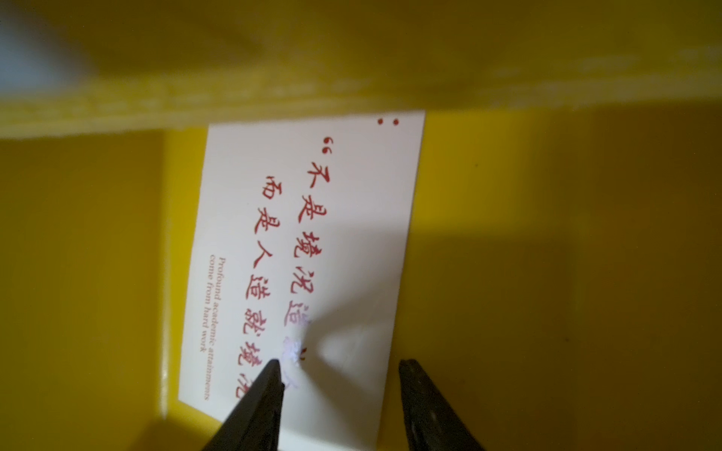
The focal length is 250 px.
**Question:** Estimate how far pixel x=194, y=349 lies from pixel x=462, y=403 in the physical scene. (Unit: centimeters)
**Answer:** 12.2

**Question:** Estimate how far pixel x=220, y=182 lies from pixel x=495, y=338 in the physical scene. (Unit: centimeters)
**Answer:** 13.3

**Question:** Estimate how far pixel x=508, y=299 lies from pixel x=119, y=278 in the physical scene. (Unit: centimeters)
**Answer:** 16.8

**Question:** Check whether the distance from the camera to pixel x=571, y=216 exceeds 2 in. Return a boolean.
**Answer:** true

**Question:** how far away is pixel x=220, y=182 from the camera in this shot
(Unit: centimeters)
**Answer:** 12.1

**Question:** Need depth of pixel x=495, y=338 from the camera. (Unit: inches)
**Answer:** 3.7

